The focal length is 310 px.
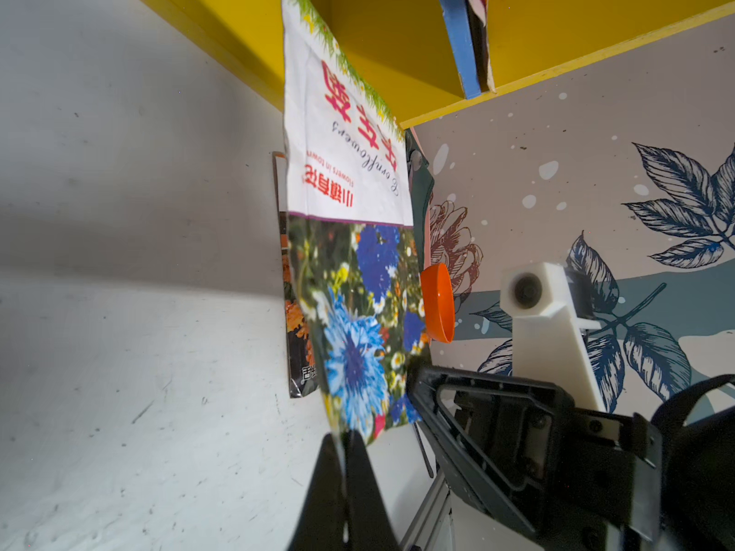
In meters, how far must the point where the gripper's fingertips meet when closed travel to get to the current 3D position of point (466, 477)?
0.10

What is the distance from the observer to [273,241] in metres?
0.22

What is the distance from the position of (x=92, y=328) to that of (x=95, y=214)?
0.04 m

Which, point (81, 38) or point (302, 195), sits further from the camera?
point (81, 38)

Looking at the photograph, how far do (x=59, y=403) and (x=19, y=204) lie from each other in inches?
2.71

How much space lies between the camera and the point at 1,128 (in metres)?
0.10

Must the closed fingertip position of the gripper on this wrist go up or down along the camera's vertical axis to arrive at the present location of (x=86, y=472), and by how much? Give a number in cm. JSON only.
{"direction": "down", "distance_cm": 2.2}

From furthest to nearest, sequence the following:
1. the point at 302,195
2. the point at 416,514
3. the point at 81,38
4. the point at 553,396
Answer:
1. the point at 416,514
2. the point at 553,396
3. the point at 81,38
4. the point at 302,195

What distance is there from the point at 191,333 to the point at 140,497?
0.223ft

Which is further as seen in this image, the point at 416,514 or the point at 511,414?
the point at 416,514

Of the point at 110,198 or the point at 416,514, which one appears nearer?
the point at 110,198

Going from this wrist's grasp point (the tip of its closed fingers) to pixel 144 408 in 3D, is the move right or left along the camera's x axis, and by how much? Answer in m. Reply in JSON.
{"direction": "left", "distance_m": 0.092}

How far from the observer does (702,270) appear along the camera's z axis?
50.2 cm

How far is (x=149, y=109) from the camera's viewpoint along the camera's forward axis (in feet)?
0.48

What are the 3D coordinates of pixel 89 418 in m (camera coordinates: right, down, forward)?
(-0.109, 0.053, 0.114)

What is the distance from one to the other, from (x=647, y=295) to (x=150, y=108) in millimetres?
675

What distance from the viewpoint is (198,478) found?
0.502ft

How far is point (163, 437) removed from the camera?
0.14 metres

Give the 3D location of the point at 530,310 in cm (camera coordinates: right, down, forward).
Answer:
(10.2, 2.0, 20.7)

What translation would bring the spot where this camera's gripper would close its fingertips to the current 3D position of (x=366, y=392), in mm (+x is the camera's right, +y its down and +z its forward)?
(7, -8, 20)

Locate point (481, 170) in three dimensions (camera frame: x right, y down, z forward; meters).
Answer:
(0.231, -0.204, 0.654)

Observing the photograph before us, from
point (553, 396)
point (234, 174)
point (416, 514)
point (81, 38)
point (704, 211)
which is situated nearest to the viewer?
point (81, 38)

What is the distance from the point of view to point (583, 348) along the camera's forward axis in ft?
0.64

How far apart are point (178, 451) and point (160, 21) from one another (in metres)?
0.21

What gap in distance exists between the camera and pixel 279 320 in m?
0.22

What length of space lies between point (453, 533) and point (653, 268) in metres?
0.55

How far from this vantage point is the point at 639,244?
21.10 inches
